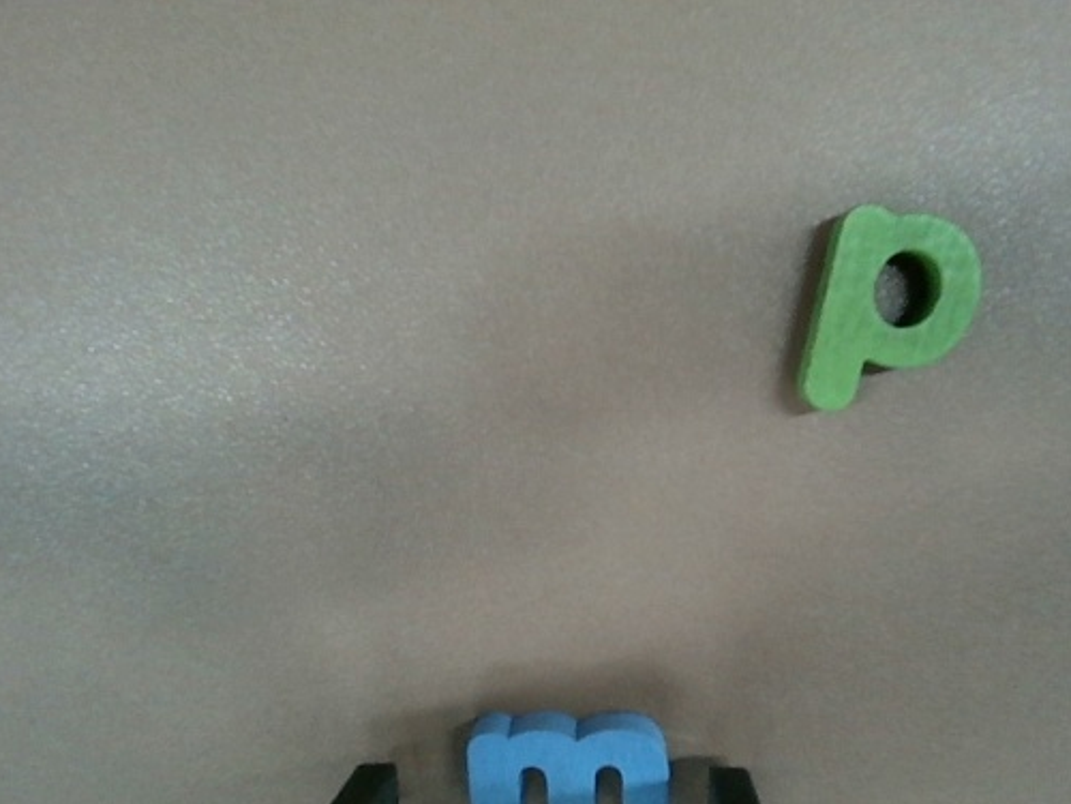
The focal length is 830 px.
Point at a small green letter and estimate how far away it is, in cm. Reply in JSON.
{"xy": [849, 335], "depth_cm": 13.2}
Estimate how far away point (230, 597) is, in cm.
15.0
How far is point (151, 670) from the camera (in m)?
0.15
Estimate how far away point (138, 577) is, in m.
0.15
